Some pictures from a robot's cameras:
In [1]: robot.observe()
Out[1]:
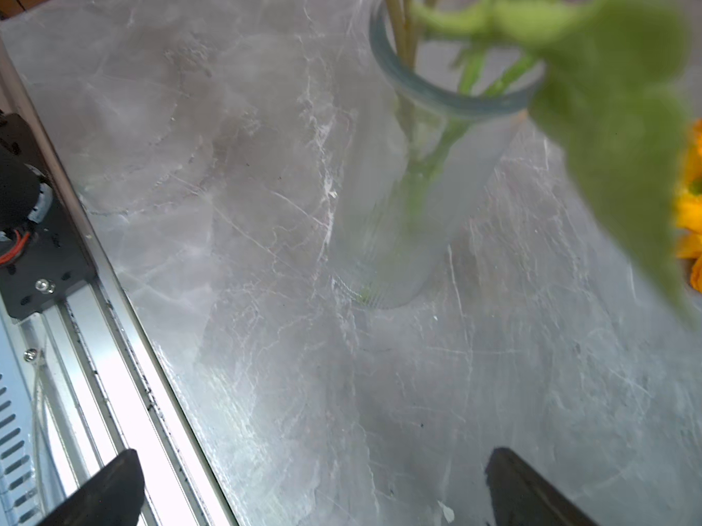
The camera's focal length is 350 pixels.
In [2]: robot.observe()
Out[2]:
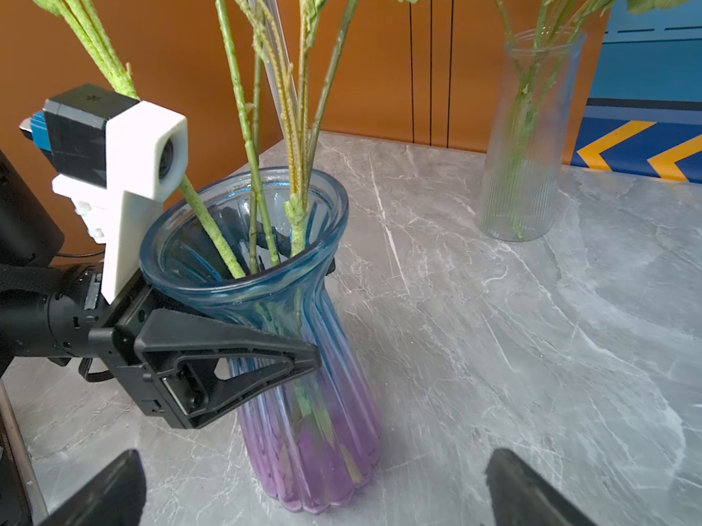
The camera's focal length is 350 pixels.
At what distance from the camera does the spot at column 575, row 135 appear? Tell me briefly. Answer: Estimated at 570 millimetres.
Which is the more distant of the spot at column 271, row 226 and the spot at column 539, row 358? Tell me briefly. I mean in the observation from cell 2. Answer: The spot at column 539, row 358, by depth.
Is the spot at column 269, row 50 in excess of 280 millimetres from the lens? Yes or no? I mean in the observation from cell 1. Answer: yes
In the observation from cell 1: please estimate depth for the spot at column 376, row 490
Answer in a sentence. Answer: Its depth is about 248 millimetres.
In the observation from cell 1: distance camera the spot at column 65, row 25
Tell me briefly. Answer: 373 millimetres or so.
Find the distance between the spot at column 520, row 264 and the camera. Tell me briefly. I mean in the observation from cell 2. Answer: About 429 millimetres from the camera.
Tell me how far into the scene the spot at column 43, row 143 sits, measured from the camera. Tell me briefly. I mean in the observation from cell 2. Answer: 127 millimetres.
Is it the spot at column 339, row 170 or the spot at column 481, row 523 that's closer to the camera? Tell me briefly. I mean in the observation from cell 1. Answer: The spot at column 481, row 523, I think.
